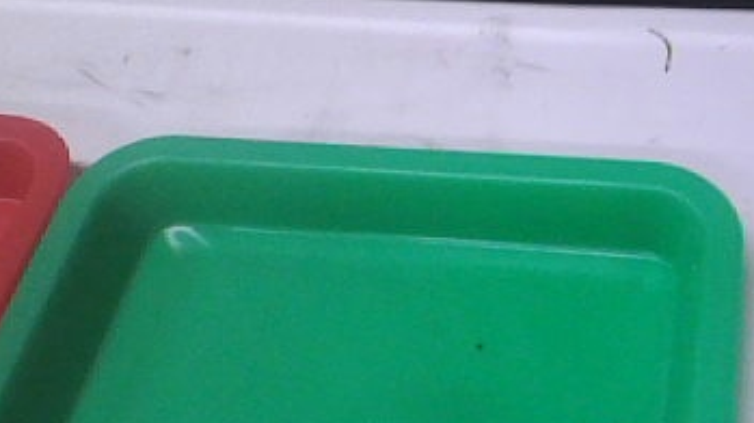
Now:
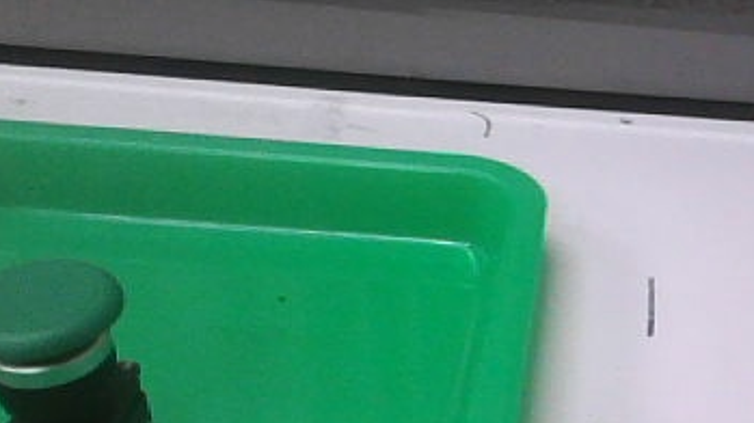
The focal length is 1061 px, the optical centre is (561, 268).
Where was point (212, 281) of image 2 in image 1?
[411, 321]
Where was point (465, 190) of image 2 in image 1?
[654, 207]
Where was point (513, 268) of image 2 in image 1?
[711, 341]
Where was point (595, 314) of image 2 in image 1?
out of view
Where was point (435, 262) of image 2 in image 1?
[625, 280]
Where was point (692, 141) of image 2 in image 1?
out of view
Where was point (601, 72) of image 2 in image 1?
out of view
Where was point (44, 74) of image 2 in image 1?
[201, 0]
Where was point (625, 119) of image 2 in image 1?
out of view
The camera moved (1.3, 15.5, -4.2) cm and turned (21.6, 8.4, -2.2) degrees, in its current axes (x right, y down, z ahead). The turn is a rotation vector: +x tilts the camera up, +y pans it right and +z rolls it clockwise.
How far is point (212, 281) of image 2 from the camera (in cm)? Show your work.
In image 1: (411, 321)
Lens distortion: small
Corrected for the turn = (411, 321) rotated by (-21.6, -8.4, 2.2) degrees = (212, 751)
Parallax in y = 751 − 281 = 470 px
Pixels from centre = 751 − 268 = 483 px
Depth = (focal length × move down − pixels from centre × move ahead) ÷ parallax = (1061 × 15.5 − 483 × (-4.2)) ÷ 470 = (16445.5 − (-2028.6)) ÷ 470 = 18474.1 ÷ 470 = 39.3 cm
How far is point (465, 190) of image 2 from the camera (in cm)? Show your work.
In image 1: (654, 207)
Lens distortion: small
Corrected for the turn = (654, 207) rotated by (-21.6, -8.4, 2.2) degrees = (491, 620)
Parallax in y = 620 − 190 = 430 px
Pixels from centre = 620 − 268 = 352 px
Depth = (focal length × move down − pixels from centre × move ahead) ÷ parallax = (1061 × 15.5 − 352 × (-4.2)) ÷ 430 = (16445.5 − (-1478.4)) ÷ 430 = 17923.9 ÷ 430 = 41.7 cm
